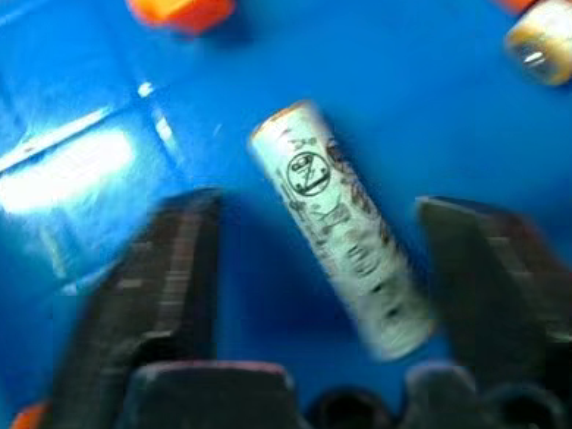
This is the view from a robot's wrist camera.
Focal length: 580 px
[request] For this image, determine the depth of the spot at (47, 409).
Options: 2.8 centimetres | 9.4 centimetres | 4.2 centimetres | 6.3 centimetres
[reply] 6.3 centimetres
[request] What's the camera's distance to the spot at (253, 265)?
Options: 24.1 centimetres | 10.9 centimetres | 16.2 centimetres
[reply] 10.9 centimetres
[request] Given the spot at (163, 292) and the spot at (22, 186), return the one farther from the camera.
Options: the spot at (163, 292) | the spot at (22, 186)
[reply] the spot at (22, 186)
